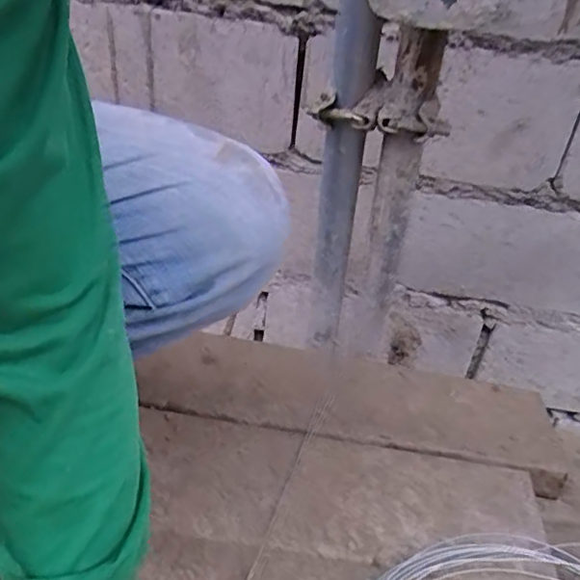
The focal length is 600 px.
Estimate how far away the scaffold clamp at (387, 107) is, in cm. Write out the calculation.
Edges: (307, 110), (449, 133)
Actual size ≈ 15.1 cm
Size in the image = √((449 − 307)² + (133 − 110)²) = 144 px
Depth = focal length × actual size / size in the image = 600 × 15.1 / 144 = 62.9 cm
